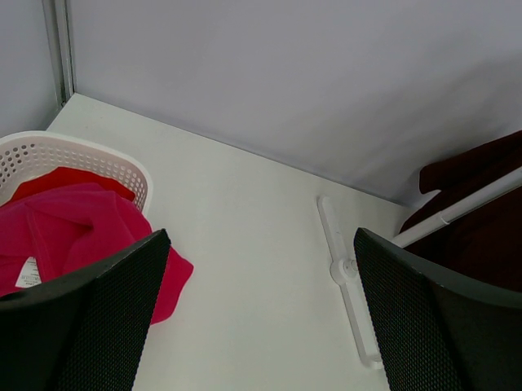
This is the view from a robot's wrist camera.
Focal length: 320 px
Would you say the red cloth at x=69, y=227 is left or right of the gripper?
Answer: left
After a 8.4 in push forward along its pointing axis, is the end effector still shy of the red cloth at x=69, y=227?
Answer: no
